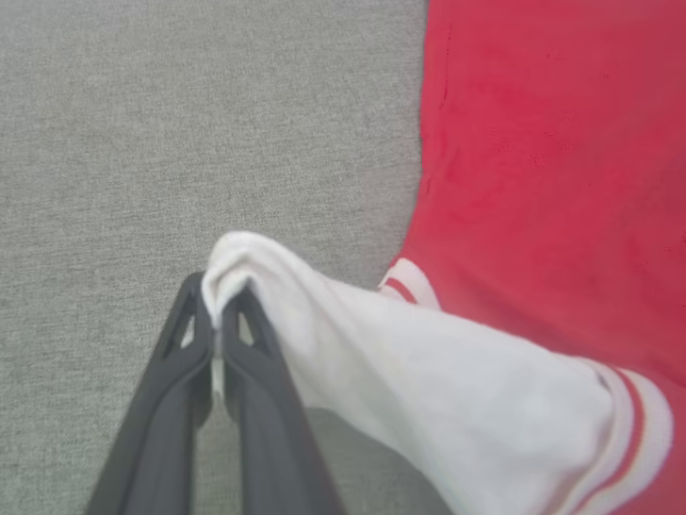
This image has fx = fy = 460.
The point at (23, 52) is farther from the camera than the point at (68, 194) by 5.7 centimetres.
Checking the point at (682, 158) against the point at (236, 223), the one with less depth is the point at (236, 223).
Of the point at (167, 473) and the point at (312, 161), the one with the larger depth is the point at (312, 161).
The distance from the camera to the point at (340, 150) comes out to 21.5 centimetres.
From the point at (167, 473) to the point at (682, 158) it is 24.0 centimetres.
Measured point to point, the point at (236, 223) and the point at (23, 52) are 19.0 centimetres apart.
